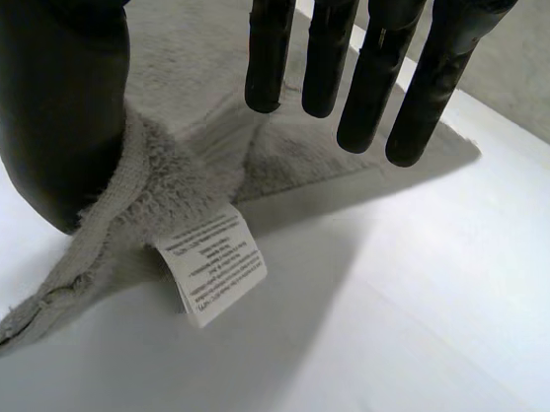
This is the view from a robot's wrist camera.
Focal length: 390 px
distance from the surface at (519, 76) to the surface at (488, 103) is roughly 2 inches
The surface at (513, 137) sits 21 inches from the camera.
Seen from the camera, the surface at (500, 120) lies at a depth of 23 inches.
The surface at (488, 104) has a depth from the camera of 24 inches.
